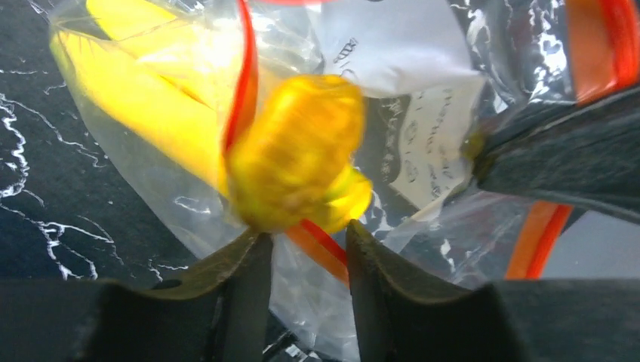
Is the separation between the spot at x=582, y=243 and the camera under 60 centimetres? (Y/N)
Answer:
Y.
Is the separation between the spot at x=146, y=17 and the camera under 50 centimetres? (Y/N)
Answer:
Y.
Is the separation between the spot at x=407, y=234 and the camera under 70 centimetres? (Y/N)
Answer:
Y.
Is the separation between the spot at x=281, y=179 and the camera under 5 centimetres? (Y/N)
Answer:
N.
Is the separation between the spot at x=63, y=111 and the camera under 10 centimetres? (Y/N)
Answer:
N.
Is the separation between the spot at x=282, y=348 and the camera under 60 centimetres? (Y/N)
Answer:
Y.
